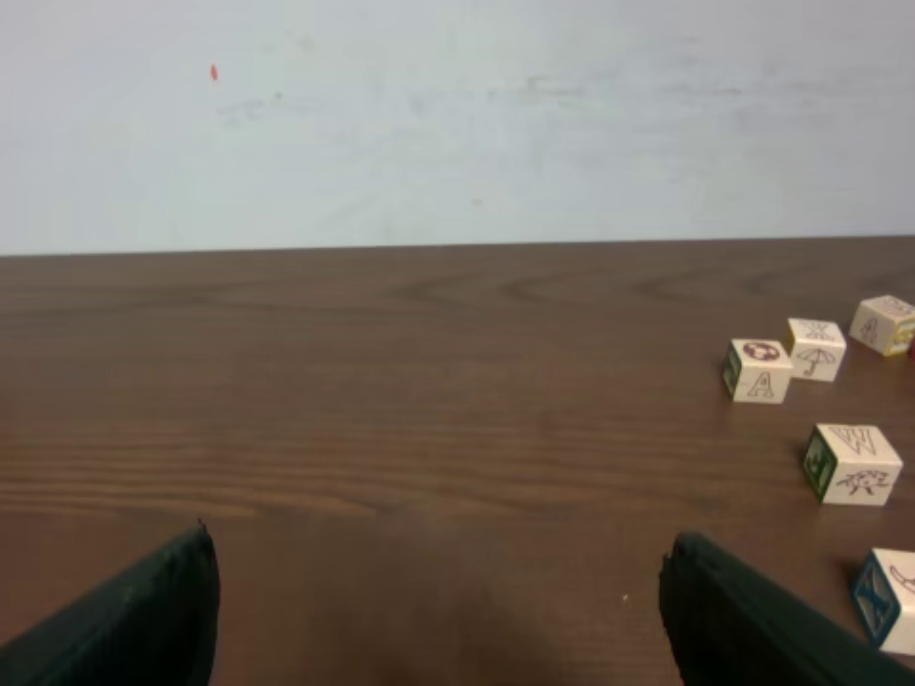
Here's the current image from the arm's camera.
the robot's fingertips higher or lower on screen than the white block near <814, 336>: lower
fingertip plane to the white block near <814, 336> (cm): 28.5
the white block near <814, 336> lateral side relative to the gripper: right
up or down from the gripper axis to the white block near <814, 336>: down
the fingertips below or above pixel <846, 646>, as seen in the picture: above
